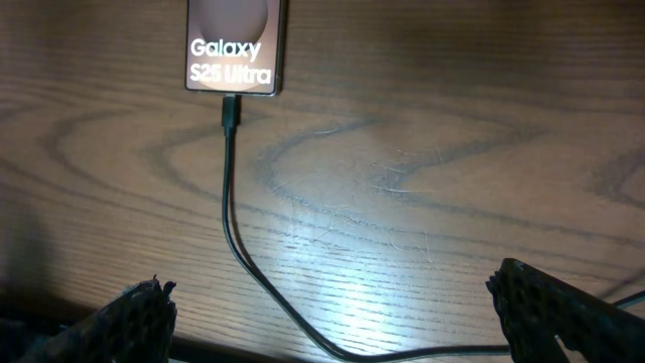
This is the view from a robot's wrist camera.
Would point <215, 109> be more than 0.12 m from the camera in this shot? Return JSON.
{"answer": true}
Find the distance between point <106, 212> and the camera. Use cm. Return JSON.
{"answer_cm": 29.4}
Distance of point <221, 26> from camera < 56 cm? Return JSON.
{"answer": true}
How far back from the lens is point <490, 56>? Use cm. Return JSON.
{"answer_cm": 21.5}
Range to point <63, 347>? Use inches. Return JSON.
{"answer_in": 2.4}
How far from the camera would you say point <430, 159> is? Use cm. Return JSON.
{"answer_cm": 23.0}
